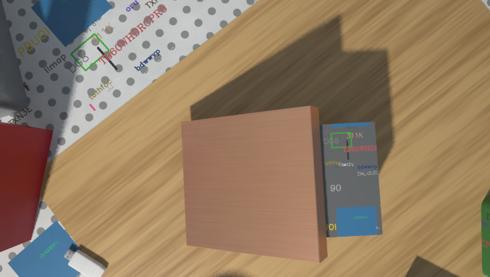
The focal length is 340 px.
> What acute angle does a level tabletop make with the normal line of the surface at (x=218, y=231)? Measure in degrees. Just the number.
57
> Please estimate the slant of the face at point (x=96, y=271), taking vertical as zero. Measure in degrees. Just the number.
88
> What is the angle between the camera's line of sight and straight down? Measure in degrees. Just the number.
3
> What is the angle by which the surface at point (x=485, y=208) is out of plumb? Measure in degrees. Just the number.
0
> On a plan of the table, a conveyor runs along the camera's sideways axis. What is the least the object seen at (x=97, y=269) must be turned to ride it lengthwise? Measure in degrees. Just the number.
31
